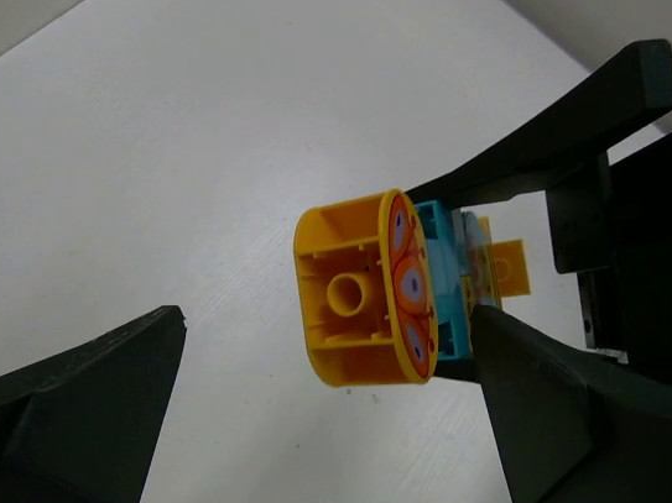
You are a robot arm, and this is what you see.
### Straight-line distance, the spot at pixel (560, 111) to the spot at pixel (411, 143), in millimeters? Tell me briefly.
Close to 433 millimetres.

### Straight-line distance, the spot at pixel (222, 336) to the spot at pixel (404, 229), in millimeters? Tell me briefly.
Close to 345 millimetres.

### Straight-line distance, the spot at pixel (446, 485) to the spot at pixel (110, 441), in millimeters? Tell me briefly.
Close to 441 millimetres.

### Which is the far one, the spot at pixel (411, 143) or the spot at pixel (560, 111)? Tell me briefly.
My answer is the spot at pixel (411, 143).

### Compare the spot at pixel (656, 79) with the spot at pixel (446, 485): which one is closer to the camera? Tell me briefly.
The spot at pixel (656, 79) is nearer.

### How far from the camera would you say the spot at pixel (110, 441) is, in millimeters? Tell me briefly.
Around 105 millimetres.

